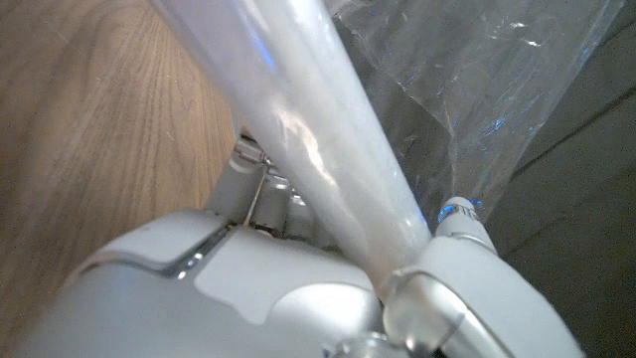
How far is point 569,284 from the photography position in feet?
1.035

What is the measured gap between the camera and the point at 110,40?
0.197 meters

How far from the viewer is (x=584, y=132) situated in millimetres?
385

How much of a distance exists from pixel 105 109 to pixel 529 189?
0.563 m

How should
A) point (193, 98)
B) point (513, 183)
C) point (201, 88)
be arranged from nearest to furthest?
point (193, 98) → point (201, 88) → point (513, 183)

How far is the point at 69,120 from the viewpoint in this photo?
0.125 m

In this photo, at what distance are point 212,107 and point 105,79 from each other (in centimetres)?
14.9

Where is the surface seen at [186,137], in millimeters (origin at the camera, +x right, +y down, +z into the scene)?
(-135, -45, 219)

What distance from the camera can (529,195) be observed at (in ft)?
1.250

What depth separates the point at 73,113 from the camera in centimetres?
13.0

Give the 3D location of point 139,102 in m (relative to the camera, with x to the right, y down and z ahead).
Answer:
(-0.153, -0.065, 0.185)

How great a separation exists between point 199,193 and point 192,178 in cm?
1.5

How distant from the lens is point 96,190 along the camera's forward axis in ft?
0.389

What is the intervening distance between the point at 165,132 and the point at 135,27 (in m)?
0.148

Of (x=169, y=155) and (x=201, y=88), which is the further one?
(x=201, y=88)

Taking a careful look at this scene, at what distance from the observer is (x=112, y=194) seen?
0.125 m

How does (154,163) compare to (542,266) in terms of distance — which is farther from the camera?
(542,266)

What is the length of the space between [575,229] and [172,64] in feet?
2.008

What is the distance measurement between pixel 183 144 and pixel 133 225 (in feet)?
0.339

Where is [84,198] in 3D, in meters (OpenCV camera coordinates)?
(-0.119, 0.005, 0.111)

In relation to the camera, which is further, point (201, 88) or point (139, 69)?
point (201, 88)

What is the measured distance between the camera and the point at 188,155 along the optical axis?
8.11 inches

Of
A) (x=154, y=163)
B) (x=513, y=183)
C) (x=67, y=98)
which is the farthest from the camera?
(x=513, y=183)
